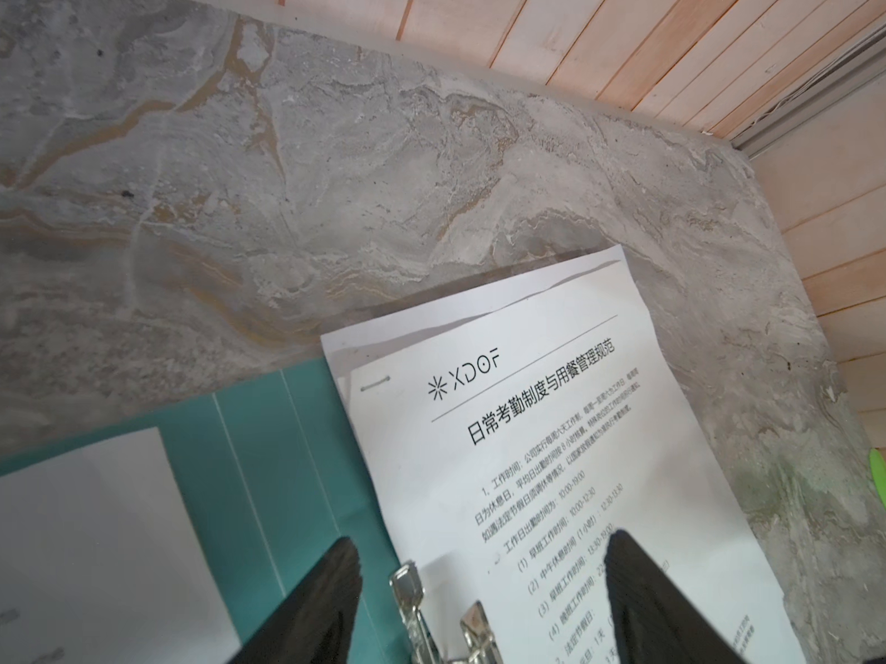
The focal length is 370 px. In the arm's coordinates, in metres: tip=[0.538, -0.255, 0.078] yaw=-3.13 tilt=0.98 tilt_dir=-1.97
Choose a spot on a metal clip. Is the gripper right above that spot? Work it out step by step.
Metal clip: pixel (405, 581)
Going straight down, the gripper lands at: (398, 542)
Error right in the picture: about 0.001 m
Error up in the picture: about -0.012 m
Picture right, in the arm's axes = (cos(yaw), sin(yaw)) = (cos(-3.13), sin(-3.13)) = (-1.000, -0.012)
Picture up, in the arm's axes = (-sin(yaw), cos(yaw)) = (0.012, -1.000)
Move = error right * picture right + error up * picture up = 0.001 * (-1.000, -0.012) + (-0.012) * (0.012, -1.000) = (-0.001, 0.012) m
New position = tip + move = (0.538, -0.255) + (-0.001, 0.012) = (0.537, -0.243) m
Length of the move = sqrt((-0.001)^2 + 0.012^2) = 0.012 m
Lined up (within 0.02 m)? 0.012 < 0.02, so yes
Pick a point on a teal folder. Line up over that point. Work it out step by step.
Teal folder: pixel (267, 465)
Going straight down, the gripper lands at: (398, 542)
Error right in the picture: about -0.048 m
Error up in the picture: about 0.023 m
Picture right, in the arm's axes = (cos(yaw), sin(yaw)) = (cos(-3.13), sin(-3.13)) = (-1.000, -0.012)
Picture up, in the arm's axes = (-sin(yaw), cos(yaw)) = (0.012, -1.000)
Move = error right * picture right + error up * picture up = -0.048 * (-1.000, -0.012) + 0.023 * (0.012, -1.000) = (0.048, -0.022) m
New position = tip + move = (0.538, -0.255) + (0.048, -0.022) = (0.586, -0.277) m
Length of the move = sqrt(0.048^2 + (-0.022)^2) = 0.053 m
Lined up before moving (within 0.02 m)? 0.053 >= 0.02, so no
